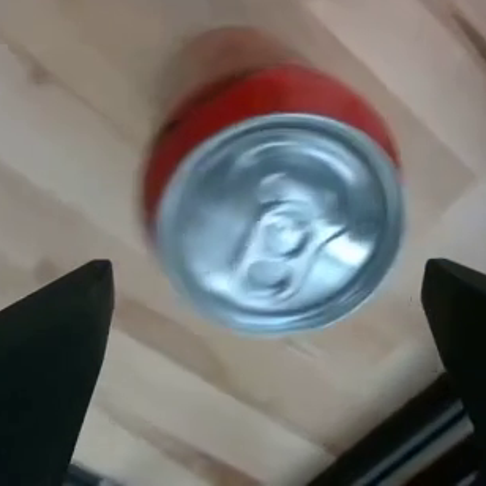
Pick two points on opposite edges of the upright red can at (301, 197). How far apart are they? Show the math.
Real size: about 5.6 cm
Endpoints: (141, 197), (401, 197)
Size in pixels = 401 - 141 = 260 px
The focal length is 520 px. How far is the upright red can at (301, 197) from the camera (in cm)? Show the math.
Depth = focal length * real size / size in pixels = 520 * 5.6 / 260 = 11.2 cm
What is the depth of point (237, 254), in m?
0.112
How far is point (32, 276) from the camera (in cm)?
24.9
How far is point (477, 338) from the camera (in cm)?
8.8
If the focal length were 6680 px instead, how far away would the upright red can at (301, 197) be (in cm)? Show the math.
Depth = focal length * real size / size in pixels = 6680 * 5.6 / 260 = 143.9 cm
